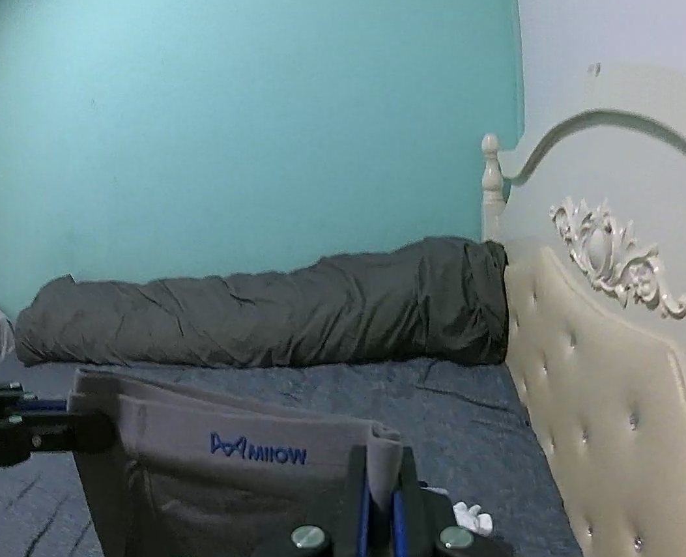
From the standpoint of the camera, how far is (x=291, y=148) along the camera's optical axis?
3.878 ft

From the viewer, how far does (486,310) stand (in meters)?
0.844

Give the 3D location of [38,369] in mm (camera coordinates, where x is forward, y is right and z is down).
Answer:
(1127, -1134, 259)

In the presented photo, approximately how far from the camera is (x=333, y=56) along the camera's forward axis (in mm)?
1080

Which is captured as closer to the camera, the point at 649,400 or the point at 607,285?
the point at 649,400

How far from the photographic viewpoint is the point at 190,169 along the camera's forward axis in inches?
48.88

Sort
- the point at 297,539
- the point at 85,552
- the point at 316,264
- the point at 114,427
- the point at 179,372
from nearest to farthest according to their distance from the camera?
the point at 297,539
the point at 114,427
the point at 85,552
the point at 179,372
the point at 316,264

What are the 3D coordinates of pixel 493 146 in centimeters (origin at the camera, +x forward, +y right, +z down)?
(104.3, 41.5, -39.3)

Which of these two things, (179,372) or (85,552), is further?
(179,372)

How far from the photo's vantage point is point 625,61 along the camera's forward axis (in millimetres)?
295

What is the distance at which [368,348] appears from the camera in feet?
3.181

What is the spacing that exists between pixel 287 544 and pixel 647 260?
0.410 m

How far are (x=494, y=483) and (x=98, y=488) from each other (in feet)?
1.937

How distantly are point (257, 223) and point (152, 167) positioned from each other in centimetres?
45.0

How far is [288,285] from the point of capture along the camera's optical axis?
113.5cm

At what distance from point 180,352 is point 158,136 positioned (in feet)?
2.447

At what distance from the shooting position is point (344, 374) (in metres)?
0.969

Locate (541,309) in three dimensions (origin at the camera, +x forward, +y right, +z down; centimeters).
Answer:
(63.1, 34.5, 4.4)

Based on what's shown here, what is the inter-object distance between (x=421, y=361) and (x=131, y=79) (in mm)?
1371

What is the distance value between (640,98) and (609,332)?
10.75 inches

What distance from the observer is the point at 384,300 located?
3.152 feet

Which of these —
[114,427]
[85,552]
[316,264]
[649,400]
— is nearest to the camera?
[114,427]
